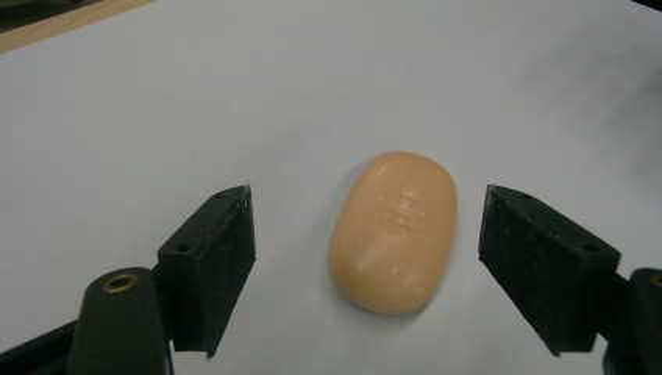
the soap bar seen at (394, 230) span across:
6 cm.
